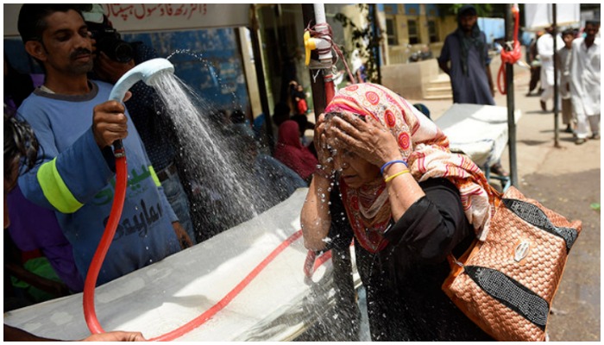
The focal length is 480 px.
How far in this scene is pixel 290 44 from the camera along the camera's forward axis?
10.1 m

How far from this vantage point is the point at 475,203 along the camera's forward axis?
144cm

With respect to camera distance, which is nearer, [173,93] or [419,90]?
[173,93]

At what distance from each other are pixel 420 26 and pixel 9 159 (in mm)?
19007

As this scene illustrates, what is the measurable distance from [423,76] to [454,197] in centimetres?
1203

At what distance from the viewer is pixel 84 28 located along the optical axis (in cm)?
198

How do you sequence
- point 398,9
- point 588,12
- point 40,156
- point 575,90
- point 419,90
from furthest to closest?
point 588,12
point 398,9
point 419,90
point 575,90
point 40,156

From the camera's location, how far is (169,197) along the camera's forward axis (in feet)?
8.80

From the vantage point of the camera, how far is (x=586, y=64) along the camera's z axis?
7.23 meters

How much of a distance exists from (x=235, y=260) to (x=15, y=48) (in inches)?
95.5

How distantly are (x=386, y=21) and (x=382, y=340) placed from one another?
1592 centimetres

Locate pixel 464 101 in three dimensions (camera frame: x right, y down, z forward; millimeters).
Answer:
(1867, -817, 5535)

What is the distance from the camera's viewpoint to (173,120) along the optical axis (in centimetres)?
216

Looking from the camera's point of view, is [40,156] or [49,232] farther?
[49,232]

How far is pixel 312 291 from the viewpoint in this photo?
182cm

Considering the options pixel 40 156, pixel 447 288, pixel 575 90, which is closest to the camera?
pixel 447 288

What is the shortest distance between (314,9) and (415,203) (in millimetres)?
843

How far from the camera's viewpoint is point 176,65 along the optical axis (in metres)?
4.35

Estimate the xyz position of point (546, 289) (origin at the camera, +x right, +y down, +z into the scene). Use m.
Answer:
(0.73, 0.35, 1.44)

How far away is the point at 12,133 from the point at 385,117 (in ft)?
3.38

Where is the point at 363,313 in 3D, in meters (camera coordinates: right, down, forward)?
(0.24, 0.56, 1.91)

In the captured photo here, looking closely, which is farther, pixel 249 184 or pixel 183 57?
pixel 183 57

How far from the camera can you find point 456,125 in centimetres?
440
